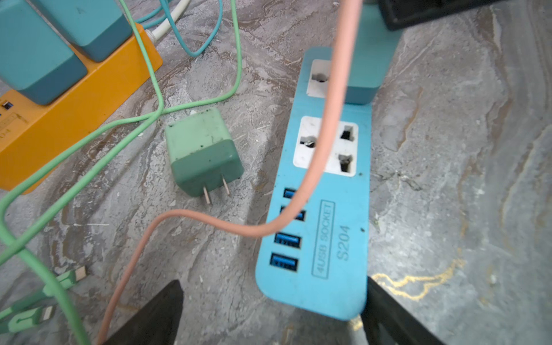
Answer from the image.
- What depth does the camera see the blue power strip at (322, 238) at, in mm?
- 88 millimetres.
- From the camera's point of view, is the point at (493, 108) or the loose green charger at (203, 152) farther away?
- The point at (493, 108).
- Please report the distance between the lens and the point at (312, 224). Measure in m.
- 0.090 metres.
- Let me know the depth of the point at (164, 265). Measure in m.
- 0.117 metres.
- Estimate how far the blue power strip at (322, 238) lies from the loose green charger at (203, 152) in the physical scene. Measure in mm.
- 79 millimetres.
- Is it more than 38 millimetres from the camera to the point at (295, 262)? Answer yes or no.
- Yes.
